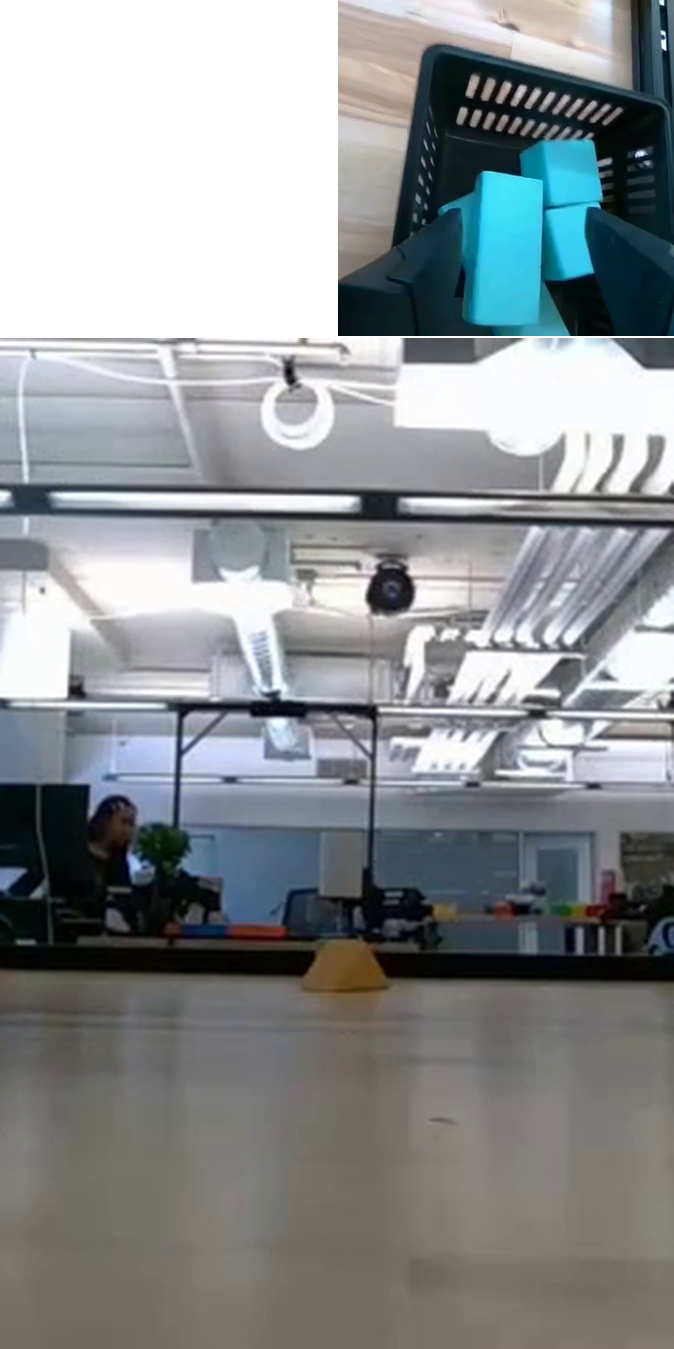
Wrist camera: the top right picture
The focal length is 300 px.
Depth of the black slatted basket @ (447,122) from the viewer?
roughly 15.7 cm
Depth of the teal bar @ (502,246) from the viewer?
roughly 11.7 cm
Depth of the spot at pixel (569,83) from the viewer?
roughly 12.9 cm
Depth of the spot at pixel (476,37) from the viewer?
roughly 18.3 cm
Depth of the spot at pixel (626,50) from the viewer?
roughly 21.8 cm
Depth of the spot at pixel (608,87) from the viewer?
roughly 13.3 cm
